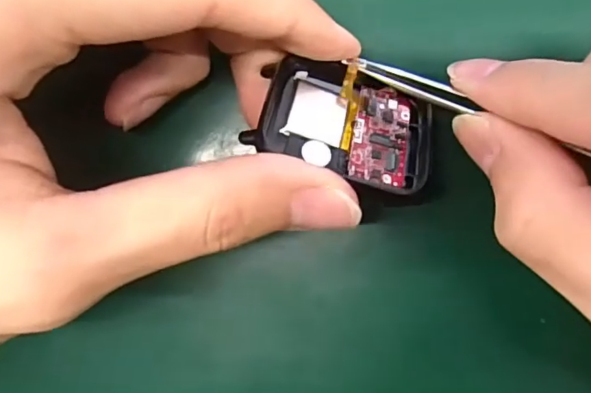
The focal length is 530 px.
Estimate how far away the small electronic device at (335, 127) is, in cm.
13.9
